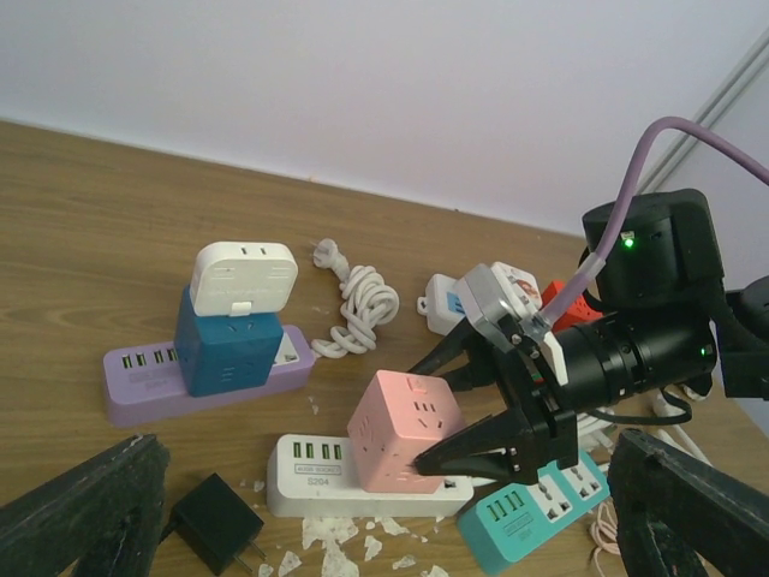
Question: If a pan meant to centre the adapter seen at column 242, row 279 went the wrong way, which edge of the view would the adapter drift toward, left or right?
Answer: Left

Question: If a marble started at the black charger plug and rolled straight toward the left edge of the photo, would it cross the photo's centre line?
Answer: No

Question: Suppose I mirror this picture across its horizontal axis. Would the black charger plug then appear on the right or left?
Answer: Left

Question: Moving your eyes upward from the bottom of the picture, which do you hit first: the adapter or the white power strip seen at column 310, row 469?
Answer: The white power strip

